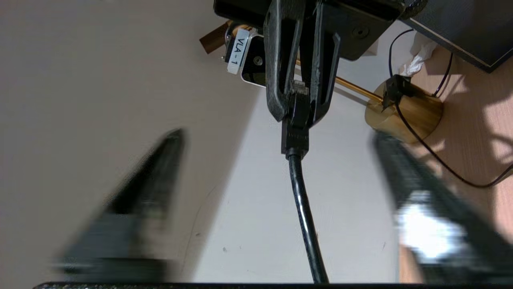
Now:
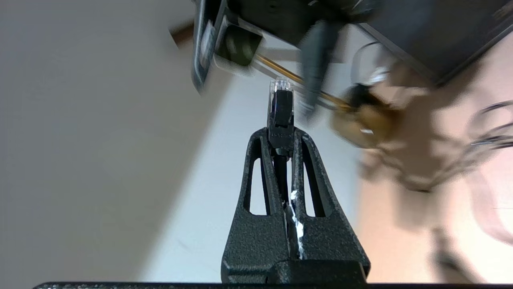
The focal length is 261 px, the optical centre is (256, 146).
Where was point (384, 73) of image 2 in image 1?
[423, 61]
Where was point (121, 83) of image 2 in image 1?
[157, 93]
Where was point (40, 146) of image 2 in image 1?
[88, 157]
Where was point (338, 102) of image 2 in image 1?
[376, 97]
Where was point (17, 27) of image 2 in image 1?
[65, 47]
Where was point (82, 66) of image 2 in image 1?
[121, 79]
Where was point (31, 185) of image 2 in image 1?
[83, 194]
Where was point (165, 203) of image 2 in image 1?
[204, 208]
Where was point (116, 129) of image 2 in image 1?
[154, 137]
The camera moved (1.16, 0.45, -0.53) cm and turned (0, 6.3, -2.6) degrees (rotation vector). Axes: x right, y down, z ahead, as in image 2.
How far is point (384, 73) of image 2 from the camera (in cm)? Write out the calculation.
Match in image 1: (423, 61)
Lens distortion: small
With the camera's turn undone = (423, 61) rotated by (0, -6.3, 2.6) degrees = (388, 73)
Shift in x = 388 − 384 = 4 px, too small to triangulate
Depth by eye ≈ 73.7 cm
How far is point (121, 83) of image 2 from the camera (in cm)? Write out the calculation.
Match in image 1: (157, 93)
Lens distortion: small
With the camera's turn undone = (157, 93) rotated by (0, -6.3, 2.6) degrees = (125, 85)
Shift in x = 125 − 121 = 4 px, too small to triangulate
Depth by eye ≈ 47.7 cm
